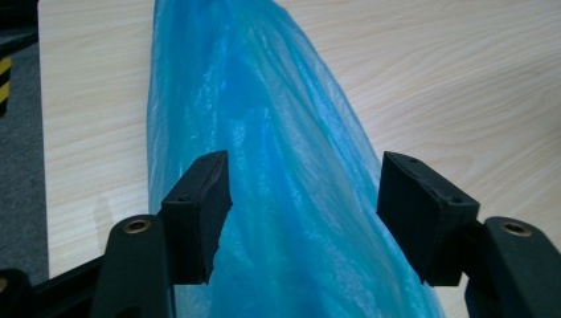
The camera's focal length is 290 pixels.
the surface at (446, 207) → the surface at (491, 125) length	247 millimetres
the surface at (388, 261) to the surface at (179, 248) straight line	139 millimetres
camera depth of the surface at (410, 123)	252 millimetres
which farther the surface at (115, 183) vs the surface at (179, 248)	the surface at (115, 183)
